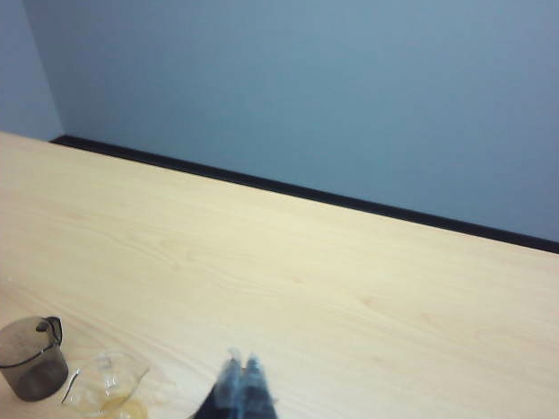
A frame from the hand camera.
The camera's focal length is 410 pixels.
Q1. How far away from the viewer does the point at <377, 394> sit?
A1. 0.40 m, roughly.

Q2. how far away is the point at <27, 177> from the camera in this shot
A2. The depth is 0.77 m.

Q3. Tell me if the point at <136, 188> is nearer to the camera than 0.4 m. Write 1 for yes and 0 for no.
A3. 0

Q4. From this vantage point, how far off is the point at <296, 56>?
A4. The point at <296, 56> sits about 1.50 m away.

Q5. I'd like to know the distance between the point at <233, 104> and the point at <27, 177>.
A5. Approximately 1.08 m.

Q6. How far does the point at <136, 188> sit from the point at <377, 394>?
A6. My estimate is 0.53 m.

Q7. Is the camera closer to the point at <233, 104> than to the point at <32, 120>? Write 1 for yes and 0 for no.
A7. 1

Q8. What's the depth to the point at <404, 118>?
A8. Around 1.51 m.

